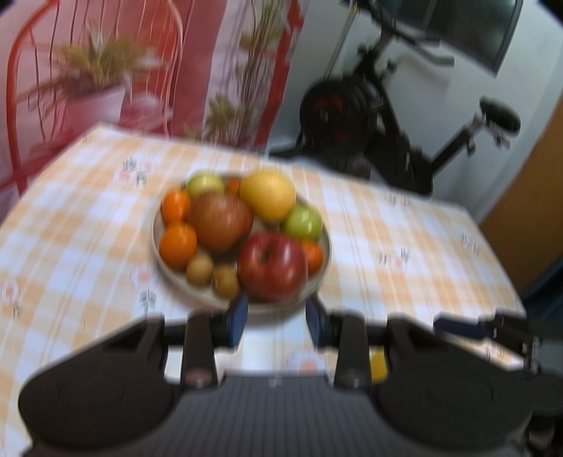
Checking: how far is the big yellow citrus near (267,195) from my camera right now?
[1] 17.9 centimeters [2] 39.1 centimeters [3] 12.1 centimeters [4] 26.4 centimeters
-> [4] 26.4 centimeters
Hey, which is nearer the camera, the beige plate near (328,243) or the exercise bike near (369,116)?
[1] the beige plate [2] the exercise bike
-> [1] the beige plate
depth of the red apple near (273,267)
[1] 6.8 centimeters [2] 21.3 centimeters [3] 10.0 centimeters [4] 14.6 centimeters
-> [2] 21.3 centimeters
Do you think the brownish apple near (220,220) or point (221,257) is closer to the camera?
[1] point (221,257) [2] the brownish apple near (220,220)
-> [2] the brownish apple near (220,220)
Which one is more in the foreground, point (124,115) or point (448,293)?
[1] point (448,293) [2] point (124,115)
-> [1] point (448,293)
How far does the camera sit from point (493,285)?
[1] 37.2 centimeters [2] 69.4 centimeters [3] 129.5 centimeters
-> [1] 37.2 centimeters
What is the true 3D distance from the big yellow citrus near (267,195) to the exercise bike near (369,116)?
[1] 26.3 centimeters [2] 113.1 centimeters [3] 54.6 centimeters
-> [2] 113.1 centimeters
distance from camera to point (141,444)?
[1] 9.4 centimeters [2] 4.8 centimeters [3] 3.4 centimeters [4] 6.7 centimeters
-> [3] 3.4 centimeters
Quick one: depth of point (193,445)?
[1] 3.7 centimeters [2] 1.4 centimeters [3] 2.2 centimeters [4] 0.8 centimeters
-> [1] 3.7 centimeters
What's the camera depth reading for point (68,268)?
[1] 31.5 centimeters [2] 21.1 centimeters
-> [2] 21.1 centimeters
